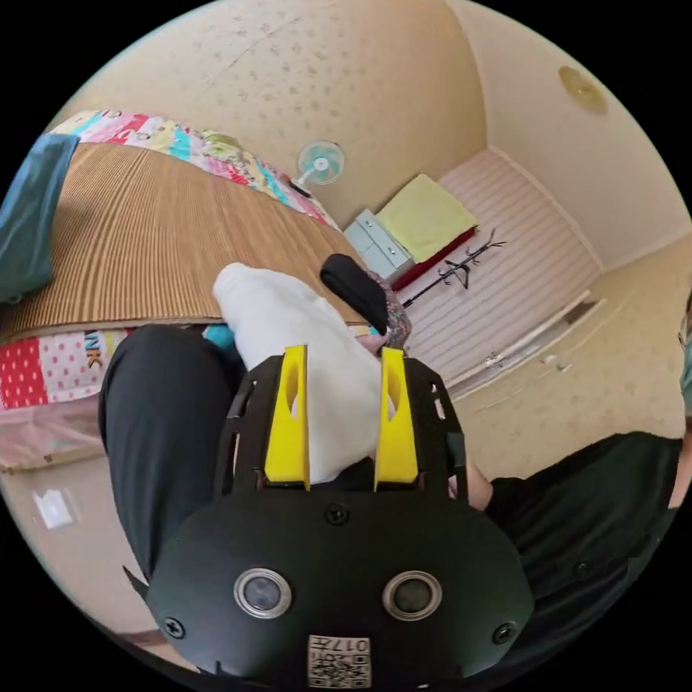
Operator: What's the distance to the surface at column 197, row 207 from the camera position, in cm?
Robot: It's roughly 56.2cm from the lens.
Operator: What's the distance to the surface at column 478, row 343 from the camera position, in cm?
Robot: It's roughly 278.3cm from the lens.
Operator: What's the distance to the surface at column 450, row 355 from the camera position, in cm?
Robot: It's roughly 302.2cm from the lens.
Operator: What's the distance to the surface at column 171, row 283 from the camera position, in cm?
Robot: It's roughly 36.2cm from the lens.
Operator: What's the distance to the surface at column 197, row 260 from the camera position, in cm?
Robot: It's roughly 45.8cm from the lens.
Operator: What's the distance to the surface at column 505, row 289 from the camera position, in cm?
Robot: It's roughly 249.3cm from the lens.
